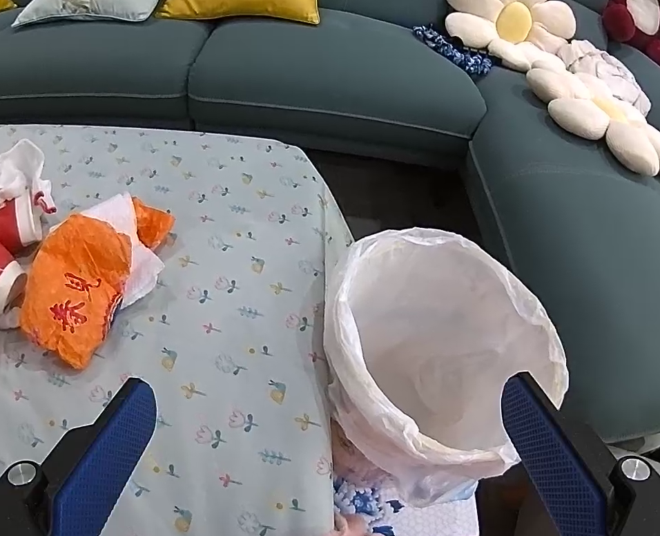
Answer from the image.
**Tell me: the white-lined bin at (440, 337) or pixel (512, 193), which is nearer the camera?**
The nearer one is the white-lined bin at (440, 337).

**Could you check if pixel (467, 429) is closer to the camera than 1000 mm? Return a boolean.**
true

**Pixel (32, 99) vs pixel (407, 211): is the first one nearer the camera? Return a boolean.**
true

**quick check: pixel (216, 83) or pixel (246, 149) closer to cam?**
I'd say pixel (246, 149).

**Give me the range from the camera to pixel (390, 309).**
Pixel (390, 309) sits about 529 mm away.

